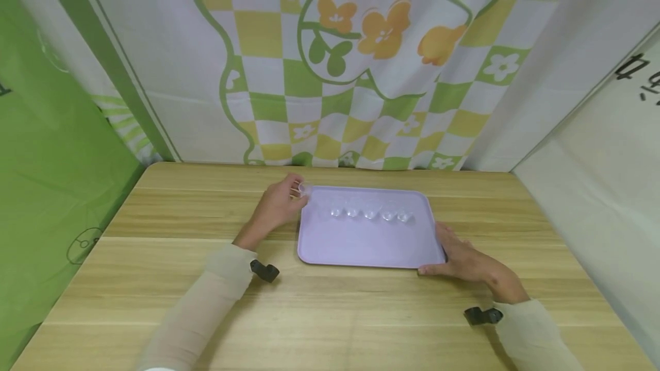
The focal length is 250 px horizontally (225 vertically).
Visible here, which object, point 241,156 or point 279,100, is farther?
point 241,156

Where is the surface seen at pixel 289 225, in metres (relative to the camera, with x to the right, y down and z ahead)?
(-0.082, 0.101, 0.568)

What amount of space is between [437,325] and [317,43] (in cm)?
56.4

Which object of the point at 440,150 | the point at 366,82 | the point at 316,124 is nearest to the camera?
the point at 366,82

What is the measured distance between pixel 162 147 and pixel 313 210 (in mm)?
438

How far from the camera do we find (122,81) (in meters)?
0.501

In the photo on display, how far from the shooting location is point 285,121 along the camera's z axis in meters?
0.530

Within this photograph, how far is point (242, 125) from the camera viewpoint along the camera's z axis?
0.541 meters

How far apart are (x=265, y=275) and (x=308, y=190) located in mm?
211

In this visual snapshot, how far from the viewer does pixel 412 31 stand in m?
0.404

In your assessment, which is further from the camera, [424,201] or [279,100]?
[424,201]

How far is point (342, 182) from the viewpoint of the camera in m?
0.646

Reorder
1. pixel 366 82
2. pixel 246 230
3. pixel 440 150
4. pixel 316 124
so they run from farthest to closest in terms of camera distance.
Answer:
1. pixel 440 150
2. pixel 316 124
3. pixel 366 82
4. pixel 246 230

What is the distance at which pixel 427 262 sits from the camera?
1.676 ft

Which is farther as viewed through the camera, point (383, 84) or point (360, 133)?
point (360, 133)

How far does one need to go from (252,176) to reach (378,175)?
13.17 inches

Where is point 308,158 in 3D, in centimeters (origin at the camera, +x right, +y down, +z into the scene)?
(-4.9, -8.4, 68.9)

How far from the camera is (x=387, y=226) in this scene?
1.854 feet

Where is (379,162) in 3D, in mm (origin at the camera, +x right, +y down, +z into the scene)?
(139, -66, 650)

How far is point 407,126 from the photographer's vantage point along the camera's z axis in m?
0.568

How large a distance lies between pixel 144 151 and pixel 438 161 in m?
0.783

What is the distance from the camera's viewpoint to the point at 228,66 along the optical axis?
1.457ft

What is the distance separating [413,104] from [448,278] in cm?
38.8
